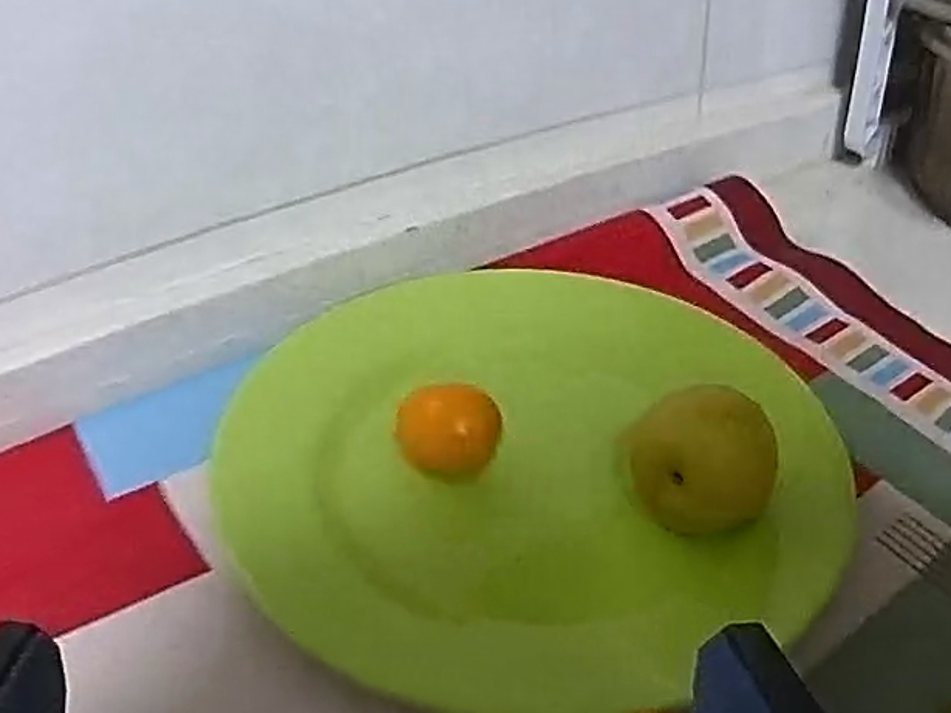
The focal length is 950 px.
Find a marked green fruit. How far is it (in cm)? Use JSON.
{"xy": [702, 450], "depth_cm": 27.6}
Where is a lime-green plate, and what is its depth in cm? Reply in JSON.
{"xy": [523, 597], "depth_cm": 28.4}
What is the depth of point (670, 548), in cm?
29.5
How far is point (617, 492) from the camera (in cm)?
31.7
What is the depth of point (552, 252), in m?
0.43
